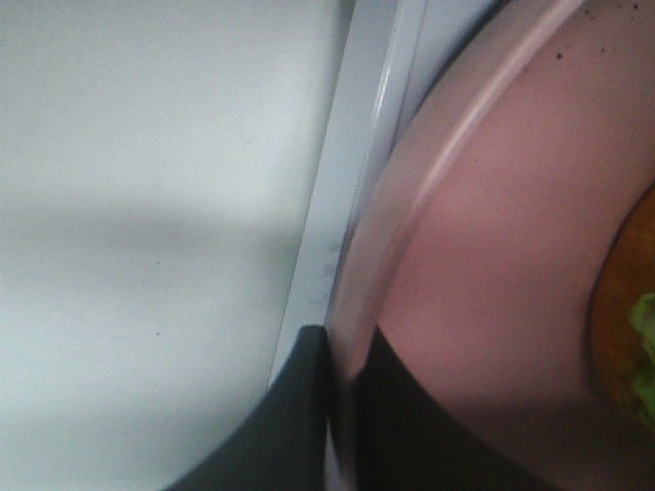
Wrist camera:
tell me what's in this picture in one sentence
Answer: a close-up of the rim of a pink dish with a brown, burger-like item with some green on it at the right, a pale surface on the left, and dark gripper tips at the bottom.
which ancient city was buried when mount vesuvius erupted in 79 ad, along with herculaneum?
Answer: pompeii
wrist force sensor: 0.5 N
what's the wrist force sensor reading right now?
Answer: 0.5 N
What's the distance from my viewpoint to the spot at column 528, row 289 (centimeters)? Just the number.
Answer: 13.9
How far away does the burger at column 628, row 306 sit from the point where this was shot (centimeters)? Just the number.
Answer: 13.9
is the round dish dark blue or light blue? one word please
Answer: pink
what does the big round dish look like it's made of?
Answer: it looks like smooth, shiny plastic.
